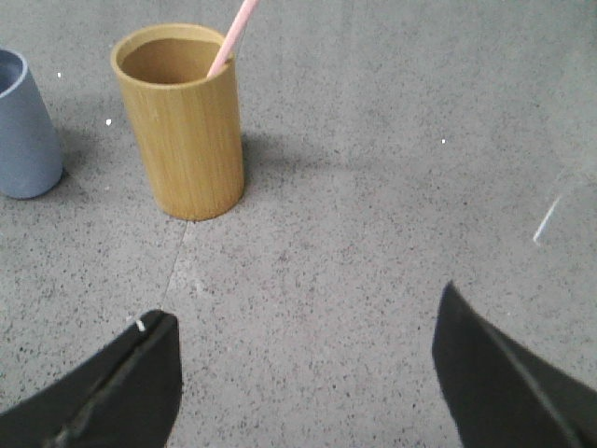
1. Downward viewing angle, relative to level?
51°.
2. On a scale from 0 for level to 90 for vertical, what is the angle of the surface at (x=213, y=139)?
90°.
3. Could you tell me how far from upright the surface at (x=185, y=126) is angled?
0°.
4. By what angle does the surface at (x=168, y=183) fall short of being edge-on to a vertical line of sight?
0°.
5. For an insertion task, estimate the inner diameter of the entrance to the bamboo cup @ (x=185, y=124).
76mm.
